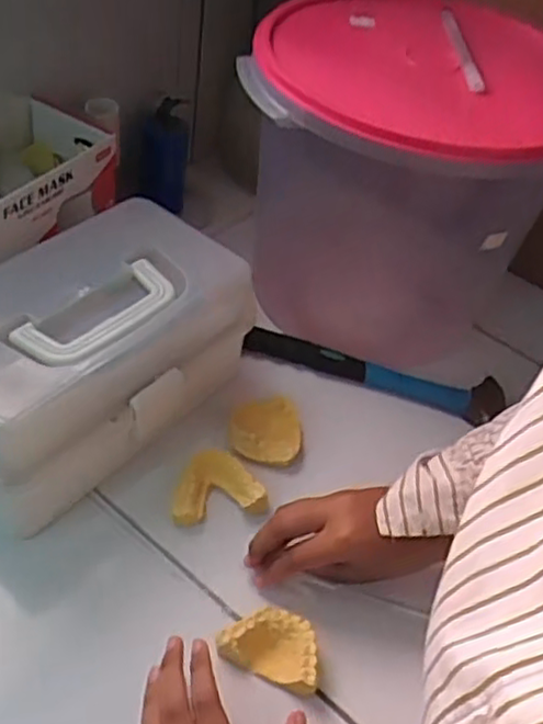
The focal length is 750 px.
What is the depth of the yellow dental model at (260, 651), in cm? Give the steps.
Edge pixels: (215, 637), (318, 684)
Actual size ≈ 7.5 cm
Size in pixels = sqrt((318 - 215)^2 + (684 - 637)^2) = 113 px
Depth = focal length * actual size / size in pixels = 750 * 7.5 / 113 = 49.8 cm
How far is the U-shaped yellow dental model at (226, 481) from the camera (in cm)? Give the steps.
Edge pixels: (172, 498), (268, 498)
Actual size ≈ 7.5 cm
Size in pixels = 268 - 172 = 96 px
Depth = focal length * actual size / size in pixels = 750 * 7.5 / 96 = 58.6 cm
